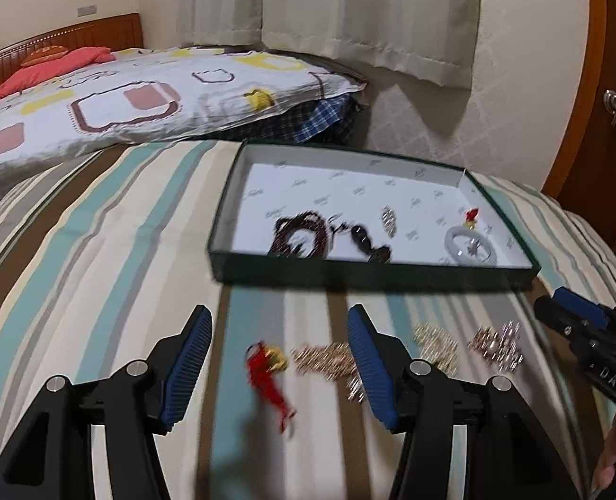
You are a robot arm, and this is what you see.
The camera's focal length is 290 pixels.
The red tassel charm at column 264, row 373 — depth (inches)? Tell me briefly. About 6.5 in from the camera.
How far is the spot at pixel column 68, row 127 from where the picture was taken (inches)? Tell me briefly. Roughly 15.5 in from the viewpoint.
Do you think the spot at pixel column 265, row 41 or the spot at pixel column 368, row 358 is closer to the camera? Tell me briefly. Looks like the spot at pixel column 368, row 358.
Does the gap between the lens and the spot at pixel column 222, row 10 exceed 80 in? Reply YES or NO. NO.
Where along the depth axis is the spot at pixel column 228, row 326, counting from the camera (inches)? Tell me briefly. It's 7.7 in away.
